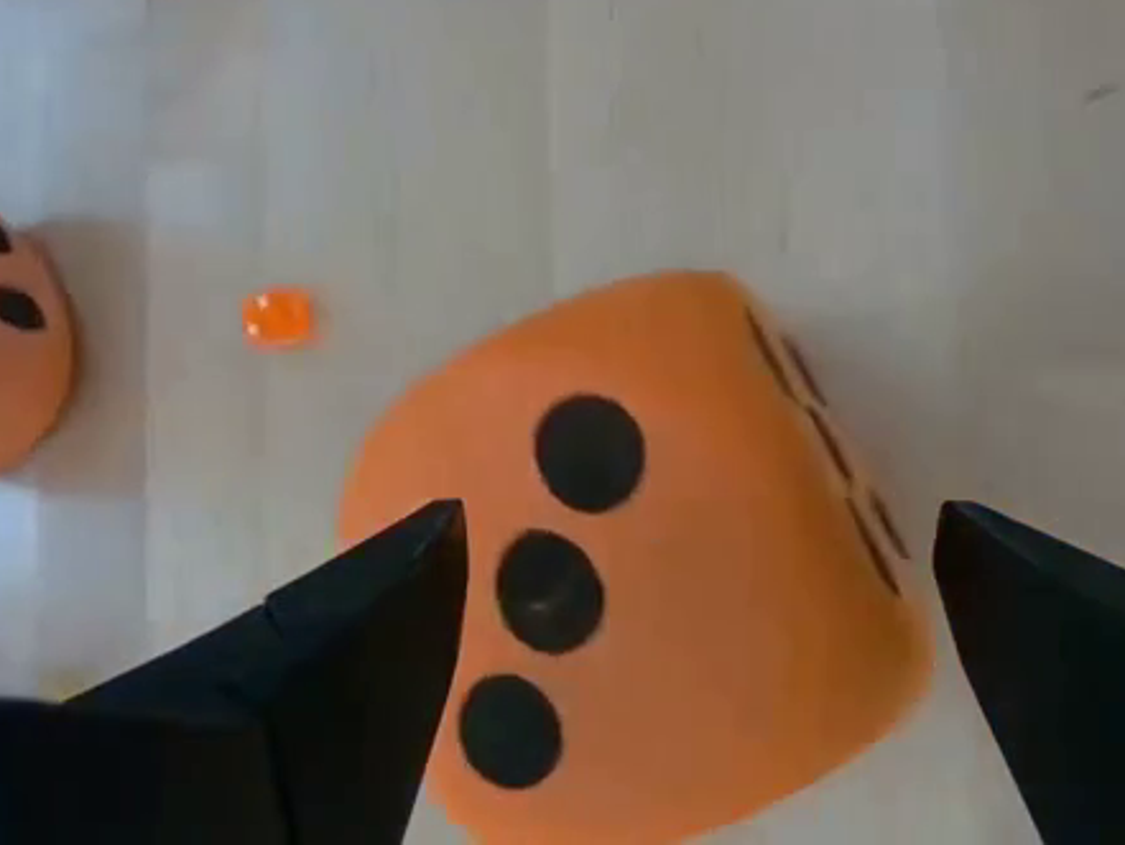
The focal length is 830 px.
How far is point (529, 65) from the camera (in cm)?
22.3
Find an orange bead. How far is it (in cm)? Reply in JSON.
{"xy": [279, 312], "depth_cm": 23.3}
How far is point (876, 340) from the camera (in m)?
0.19
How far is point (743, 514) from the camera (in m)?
0.11
